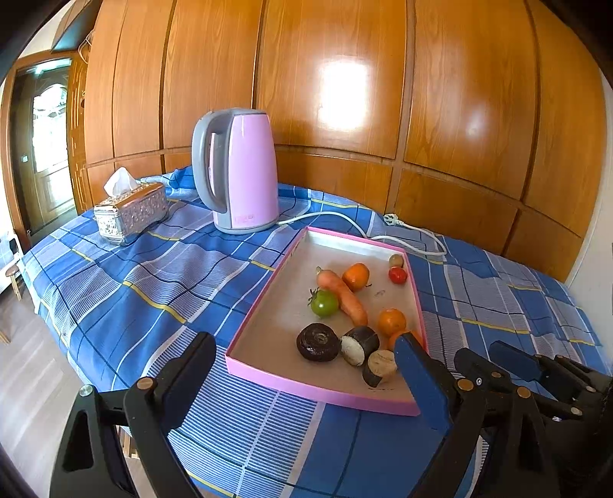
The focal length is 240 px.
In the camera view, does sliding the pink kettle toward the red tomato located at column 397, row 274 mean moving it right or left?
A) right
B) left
A) right
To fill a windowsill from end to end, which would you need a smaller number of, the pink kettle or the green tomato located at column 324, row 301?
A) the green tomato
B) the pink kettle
B) the pink kettle
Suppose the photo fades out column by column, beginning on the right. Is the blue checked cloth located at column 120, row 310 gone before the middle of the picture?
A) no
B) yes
A) no
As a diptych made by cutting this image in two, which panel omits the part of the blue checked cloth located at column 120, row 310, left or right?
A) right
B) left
A) right
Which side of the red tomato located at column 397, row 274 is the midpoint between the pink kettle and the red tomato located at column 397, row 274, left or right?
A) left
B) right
A) left
